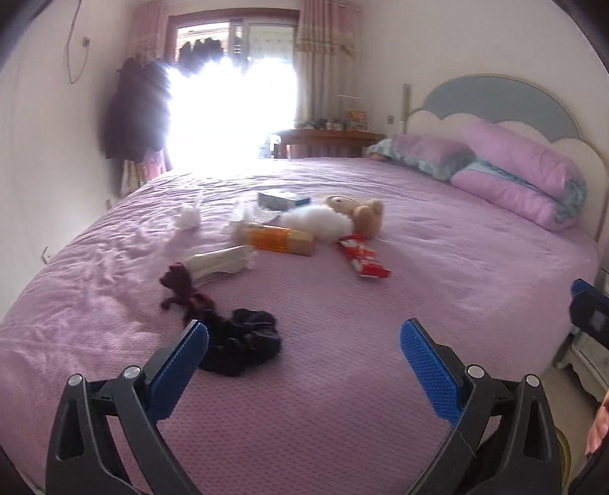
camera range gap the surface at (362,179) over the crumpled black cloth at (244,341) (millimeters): 770
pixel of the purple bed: (438,268)
